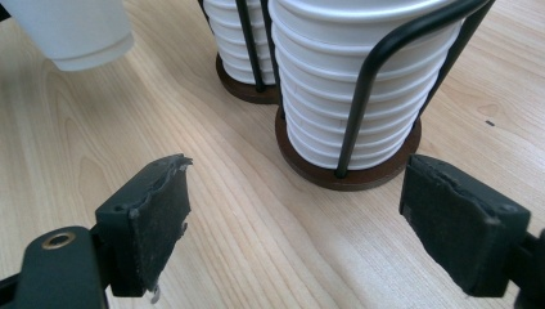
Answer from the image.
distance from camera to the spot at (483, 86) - 224 mm
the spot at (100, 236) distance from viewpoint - 64 mm
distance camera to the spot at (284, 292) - 168 mm
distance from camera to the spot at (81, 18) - 178 mm
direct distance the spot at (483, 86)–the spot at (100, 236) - 275 mm
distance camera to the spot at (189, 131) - 243 mm
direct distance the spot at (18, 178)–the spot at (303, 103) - 262 mm
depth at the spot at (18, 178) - 244 mm
